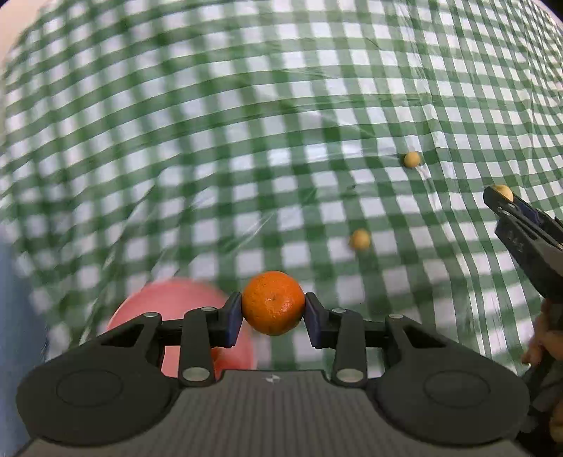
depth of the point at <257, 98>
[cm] approx. 38.5 cm
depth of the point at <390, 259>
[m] approx. 0.319 m
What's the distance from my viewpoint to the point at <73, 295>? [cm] approx. 30.7 cm
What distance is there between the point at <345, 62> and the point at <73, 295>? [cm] approx. 59.3 cm
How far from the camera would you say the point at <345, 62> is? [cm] approx. 37.5 cm
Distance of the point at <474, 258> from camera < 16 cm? no
